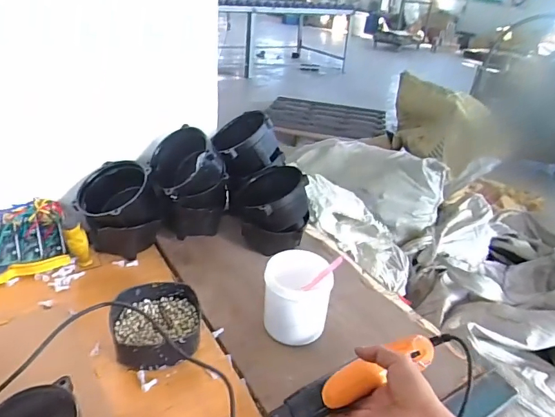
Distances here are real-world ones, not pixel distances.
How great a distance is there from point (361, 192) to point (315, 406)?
4.281 feet

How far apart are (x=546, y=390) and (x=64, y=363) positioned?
1.259 meters

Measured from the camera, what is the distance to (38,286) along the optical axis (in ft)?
2.244

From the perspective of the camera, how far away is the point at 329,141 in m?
2.033

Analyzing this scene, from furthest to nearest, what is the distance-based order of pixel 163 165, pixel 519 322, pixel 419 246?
pixel 419 246 → pixel 519 322 → pixel 163 165

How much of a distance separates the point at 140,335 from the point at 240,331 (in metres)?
0.146

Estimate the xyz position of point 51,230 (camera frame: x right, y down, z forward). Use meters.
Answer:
(-0.393, 0.038, 0.742)

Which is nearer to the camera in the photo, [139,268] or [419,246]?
[139,268]

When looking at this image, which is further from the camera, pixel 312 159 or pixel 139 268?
pixel 312 159

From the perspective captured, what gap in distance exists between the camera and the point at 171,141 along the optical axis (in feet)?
2.591

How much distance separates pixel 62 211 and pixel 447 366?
68.4cm

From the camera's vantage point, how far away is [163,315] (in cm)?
61.4

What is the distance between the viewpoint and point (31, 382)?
0.518 metres

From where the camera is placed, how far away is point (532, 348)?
134.0 centimetres

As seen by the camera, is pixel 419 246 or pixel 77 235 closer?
pixel 77 235

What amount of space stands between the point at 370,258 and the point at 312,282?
549 millimetres

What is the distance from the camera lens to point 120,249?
2.538 ft

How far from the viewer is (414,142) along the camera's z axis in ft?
7.242

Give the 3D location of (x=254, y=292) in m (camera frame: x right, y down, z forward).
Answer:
(-0.038, 0.140, 0.707)

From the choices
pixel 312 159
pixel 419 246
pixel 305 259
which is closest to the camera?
pixel 305 259

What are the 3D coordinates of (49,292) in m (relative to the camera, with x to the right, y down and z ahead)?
(-0.363, 0.133, 0.677)

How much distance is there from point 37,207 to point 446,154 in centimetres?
175.6

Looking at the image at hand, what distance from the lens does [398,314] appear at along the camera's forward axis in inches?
27.52
